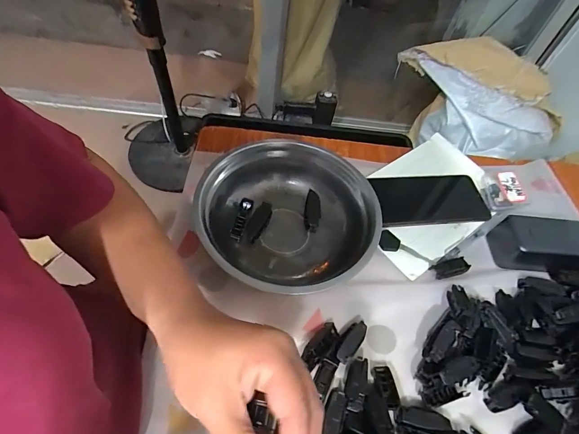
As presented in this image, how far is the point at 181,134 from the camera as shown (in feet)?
3.932

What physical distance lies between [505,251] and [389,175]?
0.574 ft

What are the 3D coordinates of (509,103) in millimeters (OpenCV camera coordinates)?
(587, -304, 912)

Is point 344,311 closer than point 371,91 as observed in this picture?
Yes

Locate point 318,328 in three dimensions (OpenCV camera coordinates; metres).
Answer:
(0.031, 0.118, 0.362)

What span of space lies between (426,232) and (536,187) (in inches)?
8.51

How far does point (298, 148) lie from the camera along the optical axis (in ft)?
1.445

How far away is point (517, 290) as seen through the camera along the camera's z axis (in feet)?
1.364

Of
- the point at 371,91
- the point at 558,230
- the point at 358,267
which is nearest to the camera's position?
the point at 358,267

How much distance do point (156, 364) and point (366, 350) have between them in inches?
8.20

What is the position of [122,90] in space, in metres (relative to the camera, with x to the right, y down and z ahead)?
(-0.788, -0.593, 1.611)

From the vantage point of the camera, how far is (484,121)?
964 millimetres

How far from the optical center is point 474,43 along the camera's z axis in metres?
0.974

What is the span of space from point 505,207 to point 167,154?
1.049 m

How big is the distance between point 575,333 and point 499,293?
79 millimetres

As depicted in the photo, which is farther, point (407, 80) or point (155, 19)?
point (407, 80)

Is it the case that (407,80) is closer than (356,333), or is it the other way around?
(356,333)

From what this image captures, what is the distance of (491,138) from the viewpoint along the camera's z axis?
98.6 cm

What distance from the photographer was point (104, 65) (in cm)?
160.0

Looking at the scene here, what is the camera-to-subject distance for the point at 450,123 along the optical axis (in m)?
1.024

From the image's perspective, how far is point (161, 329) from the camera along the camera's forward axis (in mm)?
215

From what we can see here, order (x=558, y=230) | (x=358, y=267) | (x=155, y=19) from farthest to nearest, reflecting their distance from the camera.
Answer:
(x=155, y=19), (x=558, y=230), (x=358, y=267)

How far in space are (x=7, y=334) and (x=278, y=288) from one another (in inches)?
8.21
